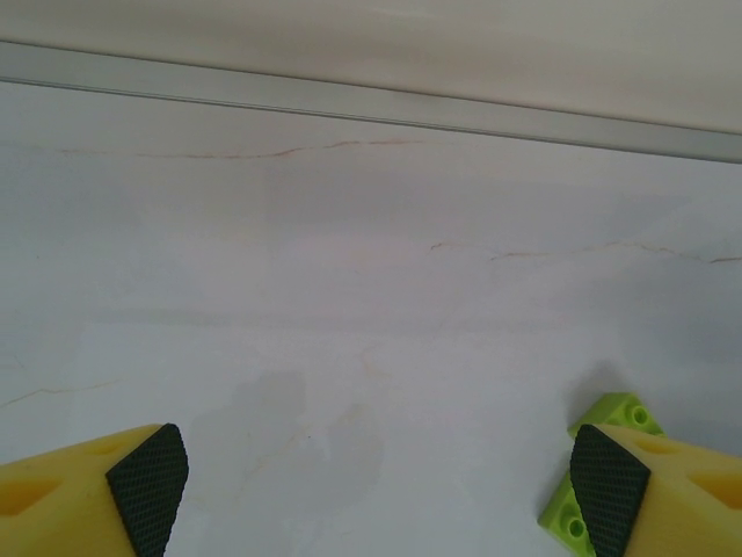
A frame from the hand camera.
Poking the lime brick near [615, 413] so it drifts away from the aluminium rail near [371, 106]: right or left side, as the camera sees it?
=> left
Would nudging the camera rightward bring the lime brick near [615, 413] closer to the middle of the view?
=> yes
